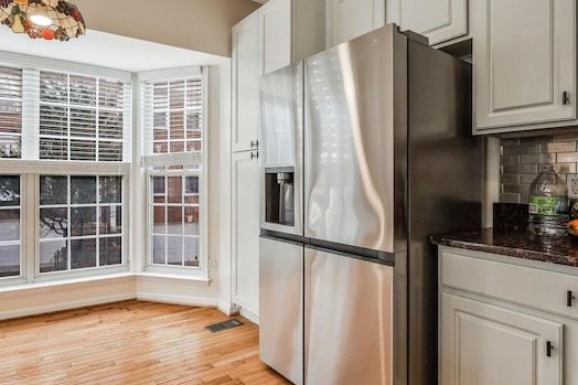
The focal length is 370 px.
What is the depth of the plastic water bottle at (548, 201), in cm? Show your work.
Edge pixels: (550, 164), (547, 236)
Physical size ≈ 35.8 cm
Size in the image = √((550 − 547)² + (236 − 164)²) = 72 px
Depth = focal length × physical size ÷ size in the image = 370 × 35.8 ÷ 72 = 184.0 cm
